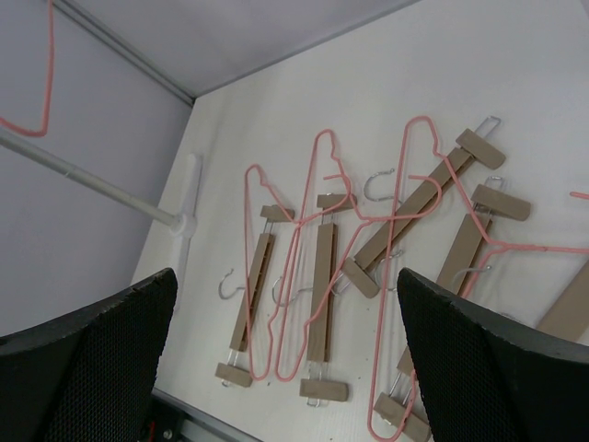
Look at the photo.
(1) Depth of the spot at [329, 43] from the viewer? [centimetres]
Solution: 71.1
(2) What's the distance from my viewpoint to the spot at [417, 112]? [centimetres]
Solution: 51.1
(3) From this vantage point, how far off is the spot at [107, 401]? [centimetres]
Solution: 9.4
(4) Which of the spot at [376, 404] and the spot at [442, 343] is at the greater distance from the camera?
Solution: spot at [376, 404]
